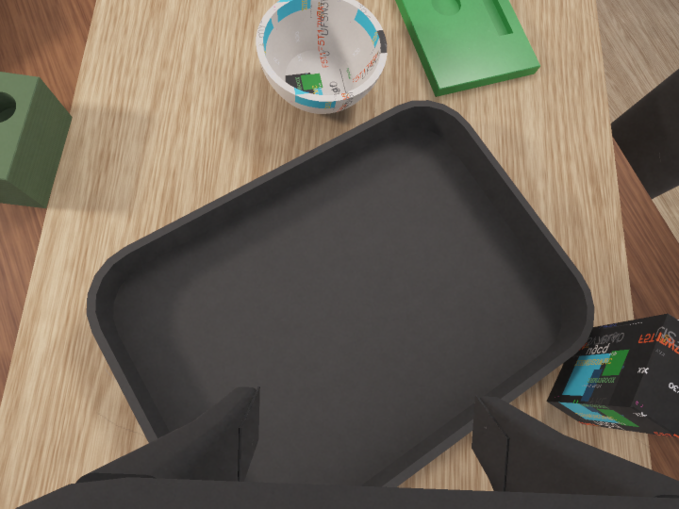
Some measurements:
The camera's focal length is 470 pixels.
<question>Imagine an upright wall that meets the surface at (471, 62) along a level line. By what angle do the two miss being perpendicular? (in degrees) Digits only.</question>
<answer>0</answer>
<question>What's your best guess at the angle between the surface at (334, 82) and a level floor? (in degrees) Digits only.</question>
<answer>0</answer>
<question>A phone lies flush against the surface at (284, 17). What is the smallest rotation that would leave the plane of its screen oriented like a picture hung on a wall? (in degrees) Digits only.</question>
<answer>12</answer>
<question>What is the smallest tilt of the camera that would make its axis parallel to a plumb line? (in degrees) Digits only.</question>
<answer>16</answer>
